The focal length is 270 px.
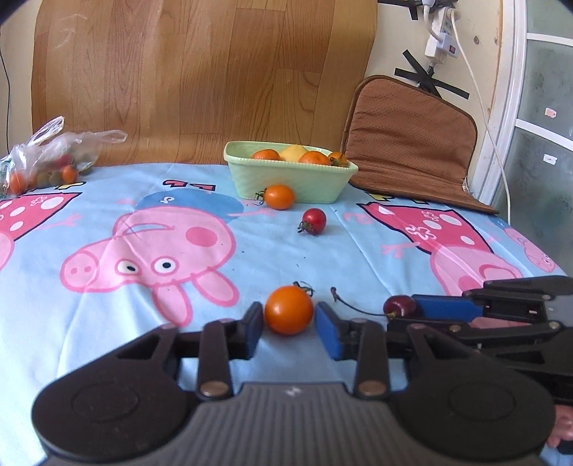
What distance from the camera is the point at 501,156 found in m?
0.521

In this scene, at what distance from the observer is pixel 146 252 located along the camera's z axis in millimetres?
203

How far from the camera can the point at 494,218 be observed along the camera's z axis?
44.9 cm

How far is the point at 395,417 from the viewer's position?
0.047m

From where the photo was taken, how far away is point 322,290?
198mm

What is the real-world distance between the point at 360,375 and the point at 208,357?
0.045 meters

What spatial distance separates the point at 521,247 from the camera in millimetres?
339

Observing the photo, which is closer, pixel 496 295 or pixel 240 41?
pixel 496 295

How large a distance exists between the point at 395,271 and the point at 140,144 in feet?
1.674

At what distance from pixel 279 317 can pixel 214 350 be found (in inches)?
2.73

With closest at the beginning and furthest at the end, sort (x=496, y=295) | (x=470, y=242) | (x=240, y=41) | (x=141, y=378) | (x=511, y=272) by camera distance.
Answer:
(x=141, y=378) < (x=496, y=295) < (x=511, y=272) < (x=470, y=242) < (x=240, y=41)

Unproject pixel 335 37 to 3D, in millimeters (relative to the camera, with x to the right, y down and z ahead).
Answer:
(78, -392, 382)

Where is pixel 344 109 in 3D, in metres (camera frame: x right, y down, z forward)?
(0.105, -0.282, 0.492)

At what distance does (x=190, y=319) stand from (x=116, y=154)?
0.449m

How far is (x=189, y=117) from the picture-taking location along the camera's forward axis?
0.448m

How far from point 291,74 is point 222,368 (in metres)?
0.508

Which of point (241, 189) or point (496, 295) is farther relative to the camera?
point (241, 189)

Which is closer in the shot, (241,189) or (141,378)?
(141,378)

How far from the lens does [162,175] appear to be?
1.203ft

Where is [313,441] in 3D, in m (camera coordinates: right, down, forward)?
(0.004, 0.037, 0.041)

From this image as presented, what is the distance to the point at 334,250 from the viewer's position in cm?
24.7

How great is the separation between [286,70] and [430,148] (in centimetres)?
37.2

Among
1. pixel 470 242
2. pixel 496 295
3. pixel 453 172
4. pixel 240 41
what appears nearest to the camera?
pixel 496 295
